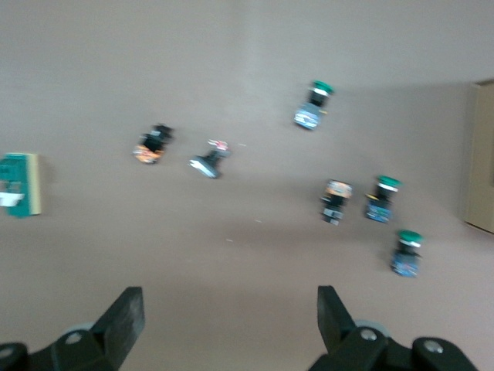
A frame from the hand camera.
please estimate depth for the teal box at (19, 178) 55 centimetres
